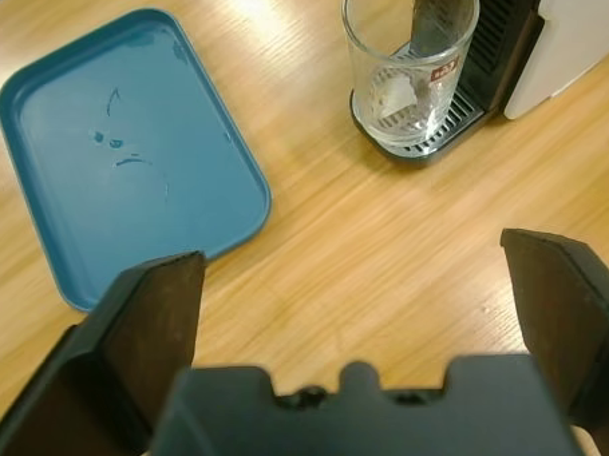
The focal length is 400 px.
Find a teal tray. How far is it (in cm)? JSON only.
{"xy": [129, 150], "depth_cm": 32.2}
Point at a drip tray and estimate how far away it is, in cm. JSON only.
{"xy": [442, 135], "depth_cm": 28.4}
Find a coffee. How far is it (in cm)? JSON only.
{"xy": [402, 110], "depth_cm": 24.7}
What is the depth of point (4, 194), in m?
0.320
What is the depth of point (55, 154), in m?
0.325
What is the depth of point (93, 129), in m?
0.328
